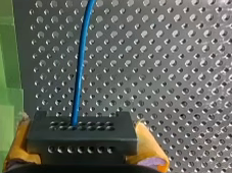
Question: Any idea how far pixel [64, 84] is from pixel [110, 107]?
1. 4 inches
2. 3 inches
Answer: 2

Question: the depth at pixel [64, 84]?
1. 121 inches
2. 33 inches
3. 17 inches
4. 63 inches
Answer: 3

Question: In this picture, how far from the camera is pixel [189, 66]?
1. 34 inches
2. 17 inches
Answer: 2

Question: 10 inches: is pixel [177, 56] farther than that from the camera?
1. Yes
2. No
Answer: 1

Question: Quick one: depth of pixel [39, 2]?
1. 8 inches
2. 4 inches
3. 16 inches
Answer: 3

